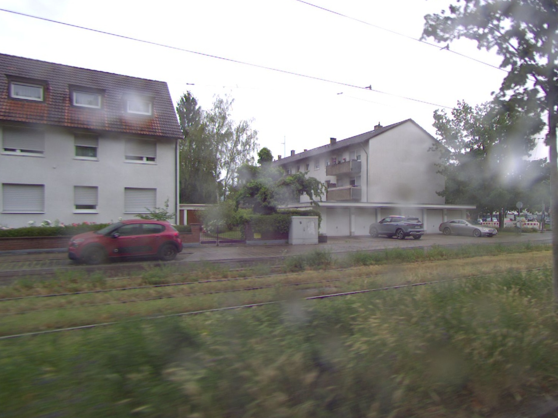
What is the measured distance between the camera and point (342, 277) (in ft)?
30.1

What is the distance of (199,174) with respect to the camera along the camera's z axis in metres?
41.3

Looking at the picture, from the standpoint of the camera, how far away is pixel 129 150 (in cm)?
2266

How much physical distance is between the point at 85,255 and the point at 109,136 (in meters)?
10.5

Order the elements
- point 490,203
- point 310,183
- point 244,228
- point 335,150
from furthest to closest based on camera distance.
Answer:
point 335,150 → point 490,203 → point 310,183 → point 244,228

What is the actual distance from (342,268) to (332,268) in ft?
1.35

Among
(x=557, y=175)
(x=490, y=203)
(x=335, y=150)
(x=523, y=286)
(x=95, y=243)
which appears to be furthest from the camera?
(x=557, y=175)

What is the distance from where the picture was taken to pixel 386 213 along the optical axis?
31.6m

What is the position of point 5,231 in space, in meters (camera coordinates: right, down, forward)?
(-11.06, 0.88, 15.96)

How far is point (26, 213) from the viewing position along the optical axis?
2024 centimetres

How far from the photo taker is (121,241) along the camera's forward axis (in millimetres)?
14008

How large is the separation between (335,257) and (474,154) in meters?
30.8

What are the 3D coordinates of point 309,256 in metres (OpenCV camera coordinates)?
(1.00, 1.47, 12.11)

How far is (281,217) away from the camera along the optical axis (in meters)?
21.3

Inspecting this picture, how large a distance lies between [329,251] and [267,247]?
6135mm

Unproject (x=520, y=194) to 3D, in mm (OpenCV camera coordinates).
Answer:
(22447, -1295, 33756)

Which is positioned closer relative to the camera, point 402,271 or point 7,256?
point 402,271

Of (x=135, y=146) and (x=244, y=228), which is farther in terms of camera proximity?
(x=135, y=146)

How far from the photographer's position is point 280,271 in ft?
33.5

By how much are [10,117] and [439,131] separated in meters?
37.2

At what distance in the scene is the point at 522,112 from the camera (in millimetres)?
4967

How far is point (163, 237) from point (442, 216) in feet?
91.7

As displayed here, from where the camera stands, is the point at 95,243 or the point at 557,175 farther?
the point at 557,175
